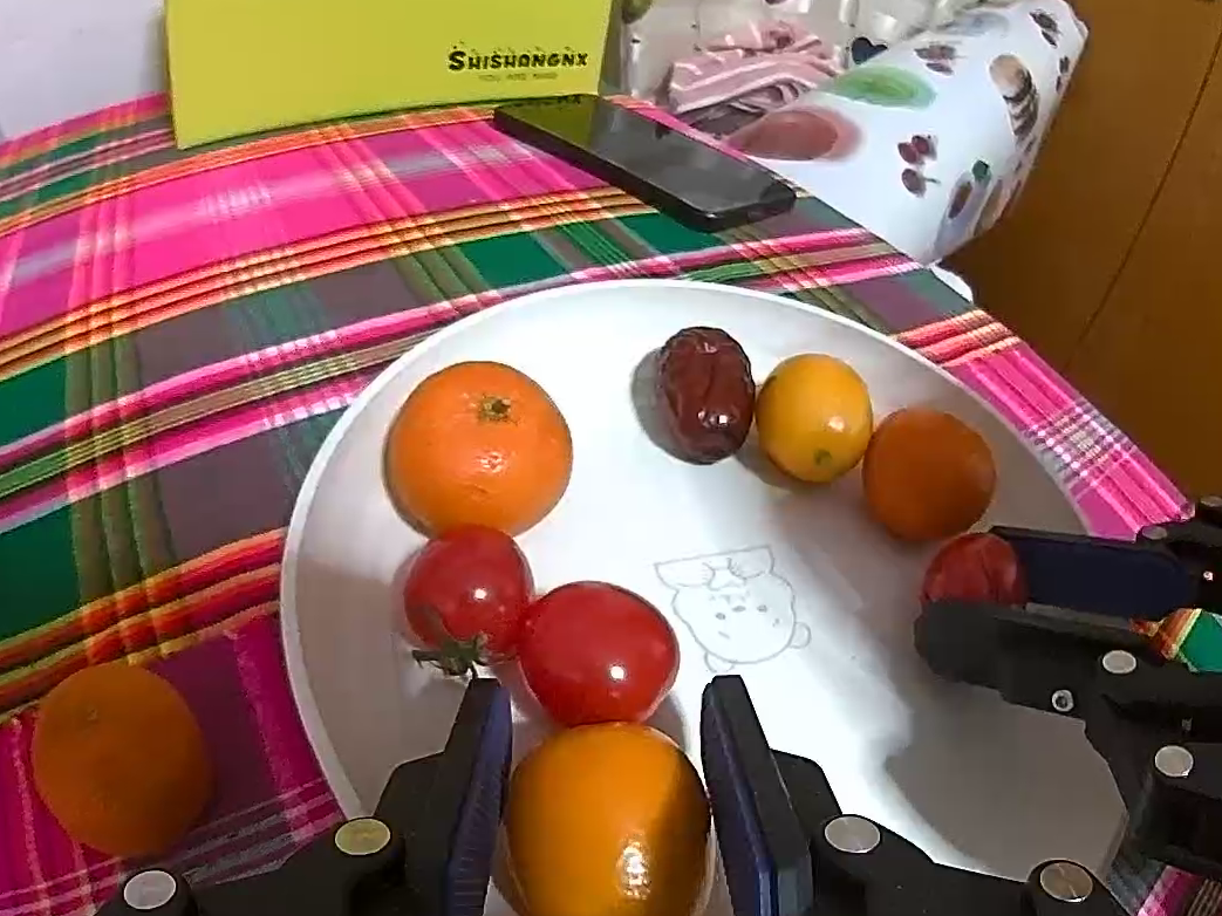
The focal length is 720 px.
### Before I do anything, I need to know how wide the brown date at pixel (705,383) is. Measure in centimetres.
2.5

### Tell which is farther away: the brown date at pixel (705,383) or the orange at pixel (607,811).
brown date

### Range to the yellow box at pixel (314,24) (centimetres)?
30.0

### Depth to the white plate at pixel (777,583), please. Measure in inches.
6.5

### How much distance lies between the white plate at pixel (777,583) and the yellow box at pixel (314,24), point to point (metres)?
0.365

